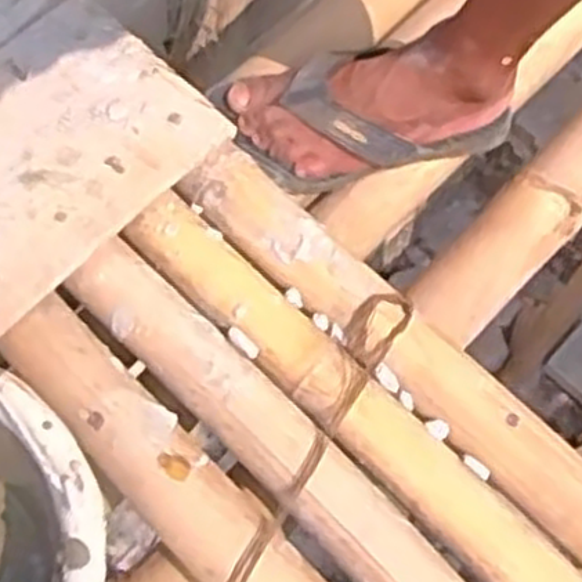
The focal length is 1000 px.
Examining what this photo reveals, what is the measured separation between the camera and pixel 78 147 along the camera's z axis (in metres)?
0.72

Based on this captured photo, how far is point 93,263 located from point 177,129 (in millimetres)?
123

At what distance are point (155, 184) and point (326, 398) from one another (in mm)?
198

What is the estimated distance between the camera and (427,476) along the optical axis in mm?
694

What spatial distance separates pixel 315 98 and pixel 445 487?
32.2cm

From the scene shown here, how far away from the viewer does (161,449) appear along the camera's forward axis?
0.66m

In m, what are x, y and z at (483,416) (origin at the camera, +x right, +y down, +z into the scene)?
(0.131, 0.086, 0.707)

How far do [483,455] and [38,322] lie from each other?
31.9 cm

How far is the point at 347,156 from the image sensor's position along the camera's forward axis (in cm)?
81.9

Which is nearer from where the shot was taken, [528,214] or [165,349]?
[165,349]

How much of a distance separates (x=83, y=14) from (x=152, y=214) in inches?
6.95

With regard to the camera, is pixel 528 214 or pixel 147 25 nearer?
pixel 528 214

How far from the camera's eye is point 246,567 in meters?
0.65

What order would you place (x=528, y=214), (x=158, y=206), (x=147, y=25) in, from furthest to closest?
(x=147, y=25)
(x=528, y=214)
(x=158, y=206)

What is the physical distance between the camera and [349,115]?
0.79 metres

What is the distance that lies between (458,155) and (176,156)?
0.803 feet

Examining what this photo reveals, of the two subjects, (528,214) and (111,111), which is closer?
(111,111)

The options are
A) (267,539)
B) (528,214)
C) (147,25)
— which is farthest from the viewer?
(147,25)

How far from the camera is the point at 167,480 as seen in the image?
0.66 m

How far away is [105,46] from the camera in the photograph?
75.4 centimetres

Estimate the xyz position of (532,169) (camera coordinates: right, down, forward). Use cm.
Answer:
(19.3, -9.8, 82.6)

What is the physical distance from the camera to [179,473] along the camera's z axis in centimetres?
65.8

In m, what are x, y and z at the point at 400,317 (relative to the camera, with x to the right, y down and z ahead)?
(0.076, 0.018, 0.721)
